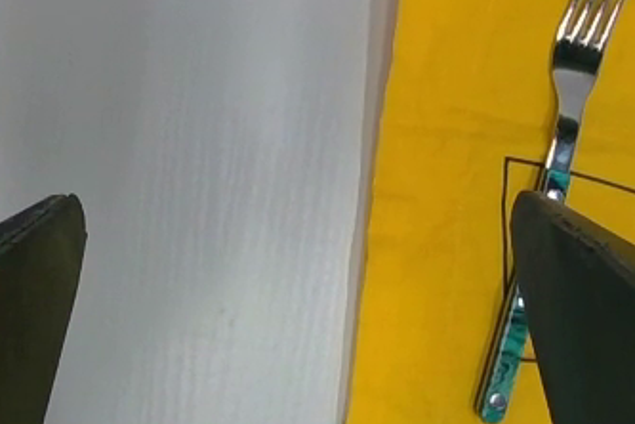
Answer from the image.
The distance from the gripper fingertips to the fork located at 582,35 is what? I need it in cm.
22.6
